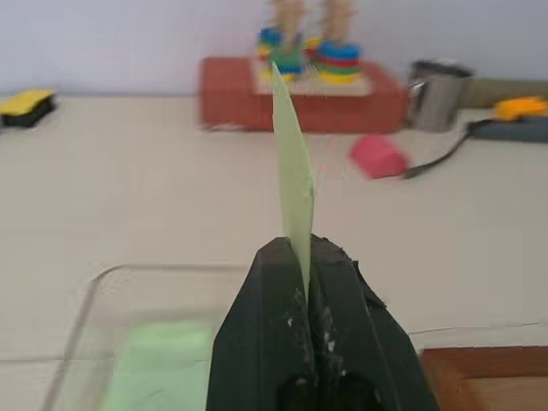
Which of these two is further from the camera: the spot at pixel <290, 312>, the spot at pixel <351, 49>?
the spot at pixel <351, 49>

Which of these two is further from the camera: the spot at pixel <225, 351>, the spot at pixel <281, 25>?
the spot at pixel <281, 25>

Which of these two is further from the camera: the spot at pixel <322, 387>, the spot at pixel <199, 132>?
the spot at pixel <199, 132>

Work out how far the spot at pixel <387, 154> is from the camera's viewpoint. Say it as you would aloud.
three hundred ninety-eight millimetres

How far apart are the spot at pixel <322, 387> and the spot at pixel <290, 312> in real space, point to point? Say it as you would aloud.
twelve millimetres

